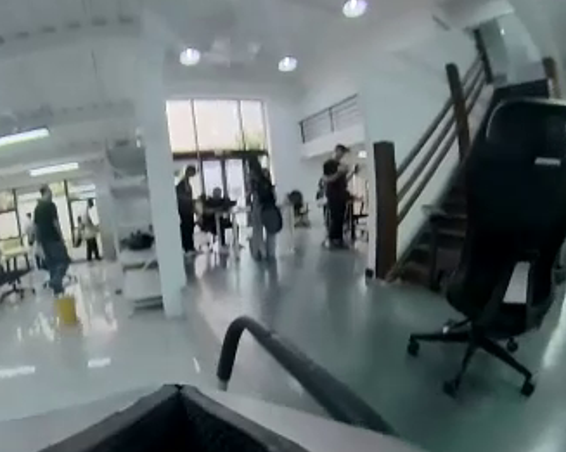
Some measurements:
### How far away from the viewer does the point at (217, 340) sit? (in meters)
1.551 m

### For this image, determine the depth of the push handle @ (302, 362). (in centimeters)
36.3 cm

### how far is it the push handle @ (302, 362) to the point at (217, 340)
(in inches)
54.1 in

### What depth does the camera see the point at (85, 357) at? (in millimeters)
1511 mm

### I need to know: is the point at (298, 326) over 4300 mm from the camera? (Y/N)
N

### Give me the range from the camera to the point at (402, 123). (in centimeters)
288.7 cm

